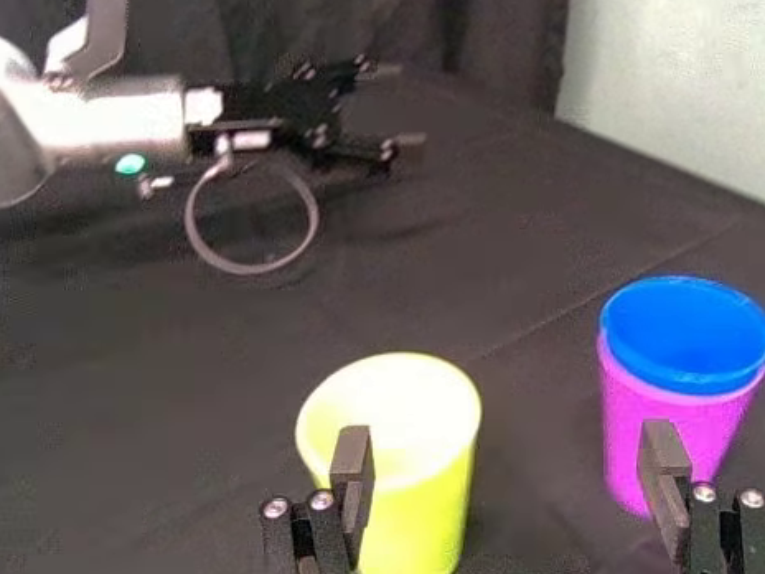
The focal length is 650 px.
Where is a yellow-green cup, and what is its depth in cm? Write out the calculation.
Pixel: (419, 403)
Edge pixels: (357, 361), (458, 562)
Size in the image = sqrt((458 - 357)^2 + (562 - 361)^2) = 225 px
Physical size ≈ 9.1 cm
Distance from the camera = focal length * physical size / size in the image = 650 * 9.1 / 225 = 26.3 cm
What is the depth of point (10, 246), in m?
0.50
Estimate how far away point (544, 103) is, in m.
0.94
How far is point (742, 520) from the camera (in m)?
0.15
